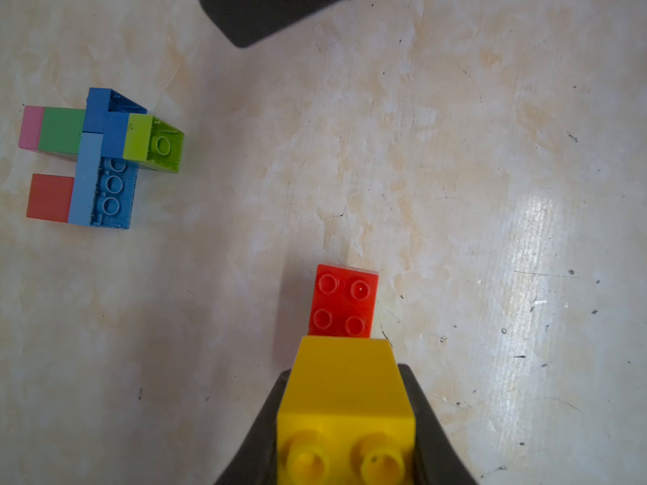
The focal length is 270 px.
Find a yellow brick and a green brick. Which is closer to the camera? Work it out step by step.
Yellow brick: at (345, 416), depth ~ 6.3 cm
Green brick: at (154, 138), depth ~ 19.9 cm
Comparison: 6.3 < 19.9
Closer: yellow brick
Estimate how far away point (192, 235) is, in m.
0.216
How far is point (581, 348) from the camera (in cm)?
17.0
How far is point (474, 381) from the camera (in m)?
0.179
